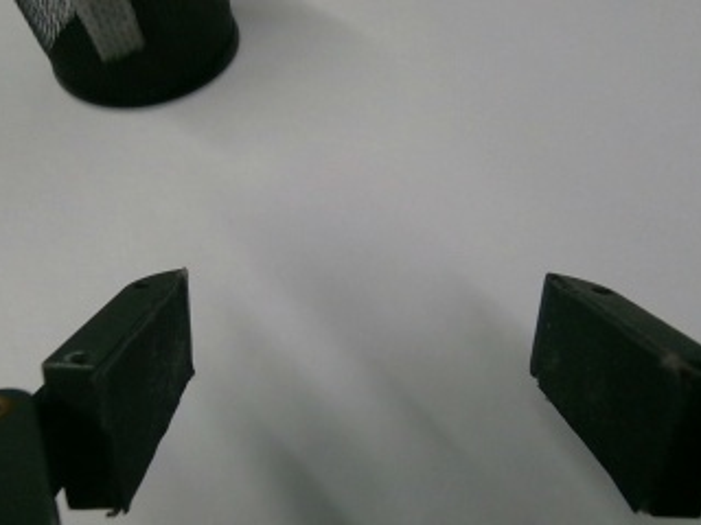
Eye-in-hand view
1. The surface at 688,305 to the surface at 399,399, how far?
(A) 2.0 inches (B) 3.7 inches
B
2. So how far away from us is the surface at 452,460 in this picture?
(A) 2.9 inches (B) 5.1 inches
B
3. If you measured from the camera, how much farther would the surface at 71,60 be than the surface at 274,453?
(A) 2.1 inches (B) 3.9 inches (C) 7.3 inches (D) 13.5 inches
A
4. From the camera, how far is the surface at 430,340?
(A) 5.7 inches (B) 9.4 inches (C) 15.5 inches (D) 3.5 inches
A
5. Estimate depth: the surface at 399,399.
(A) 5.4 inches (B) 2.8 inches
A
